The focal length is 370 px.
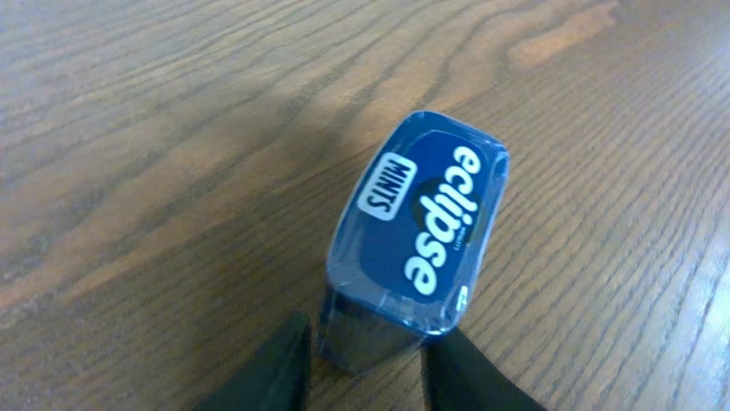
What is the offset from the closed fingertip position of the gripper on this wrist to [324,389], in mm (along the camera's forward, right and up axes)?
(18, -11, -22)

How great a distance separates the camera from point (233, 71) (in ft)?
0.573

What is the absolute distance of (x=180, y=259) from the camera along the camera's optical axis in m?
0.128

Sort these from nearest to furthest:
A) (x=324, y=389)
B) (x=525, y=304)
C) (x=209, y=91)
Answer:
1. (x=324, y=389)
2. (x=525, y=304)
3. (x=209, y=91)

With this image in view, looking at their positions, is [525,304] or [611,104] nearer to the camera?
[525,304]

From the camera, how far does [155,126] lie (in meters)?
0.154

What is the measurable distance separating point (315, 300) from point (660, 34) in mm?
271

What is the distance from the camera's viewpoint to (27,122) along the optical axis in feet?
0.485

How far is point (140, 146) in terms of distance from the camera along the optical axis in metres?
0.148

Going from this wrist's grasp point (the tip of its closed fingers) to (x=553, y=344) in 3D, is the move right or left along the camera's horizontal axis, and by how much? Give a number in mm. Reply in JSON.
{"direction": "right", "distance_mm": 67}

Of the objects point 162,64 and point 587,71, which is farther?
point 587,71

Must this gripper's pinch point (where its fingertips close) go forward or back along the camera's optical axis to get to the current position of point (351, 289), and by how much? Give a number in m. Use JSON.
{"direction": "back", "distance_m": 0.043}

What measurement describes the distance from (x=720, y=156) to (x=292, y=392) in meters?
0.229

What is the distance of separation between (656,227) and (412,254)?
15.8 centimetres

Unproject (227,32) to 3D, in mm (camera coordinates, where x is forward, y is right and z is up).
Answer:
(188, -68, 87)

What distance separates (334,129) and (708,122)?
0.200 meters

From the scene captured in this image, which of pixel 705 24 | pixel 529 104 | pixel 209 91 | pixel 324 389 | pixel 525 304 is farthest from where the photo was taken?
pixel 705 24

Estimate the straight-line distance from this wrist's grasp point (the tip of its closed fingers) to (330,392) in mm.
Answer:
31

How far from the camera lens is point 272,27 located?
193mm

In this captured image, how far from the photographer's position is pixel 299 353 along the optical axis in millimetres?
87

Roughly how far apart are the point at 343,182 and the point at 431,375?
88 mm

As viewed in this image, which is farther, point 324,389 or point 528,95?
point 528,95

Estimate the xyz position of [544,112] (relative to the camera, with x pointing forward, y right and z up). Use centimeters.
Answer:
(18.5, 9.2, 4.6)

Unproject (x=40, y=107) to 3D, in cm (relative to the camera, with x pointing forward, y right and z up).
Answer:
(15.2, -13.3, 4.0)

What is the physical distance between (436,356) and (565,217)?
110 mm

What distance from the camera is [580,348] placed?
12.8 centimetres

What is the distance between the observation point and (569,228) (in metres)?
0.153
